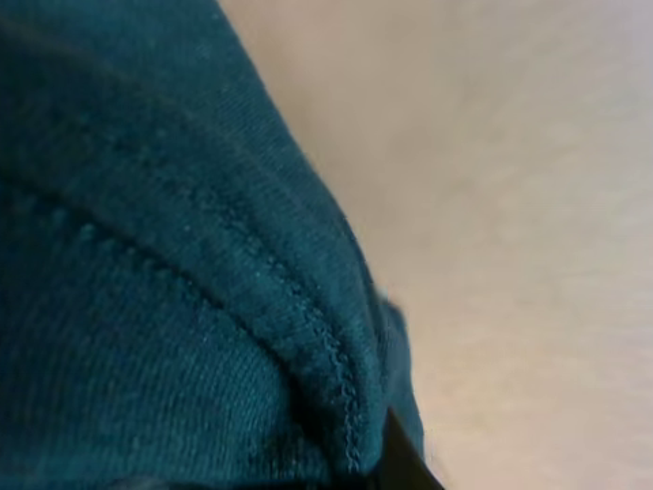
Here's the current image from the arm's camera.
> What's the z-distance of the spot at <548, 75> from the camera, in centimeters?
20.5
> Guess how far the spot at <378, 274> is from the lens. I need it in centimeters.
34.9
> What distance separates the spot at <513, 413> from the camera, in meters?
0.343
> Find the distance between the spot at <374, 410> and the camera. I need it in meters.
0.073
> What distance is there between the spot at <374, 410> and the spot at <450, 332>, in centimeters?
28.1
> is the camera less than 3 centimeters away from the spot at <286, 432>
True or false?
False
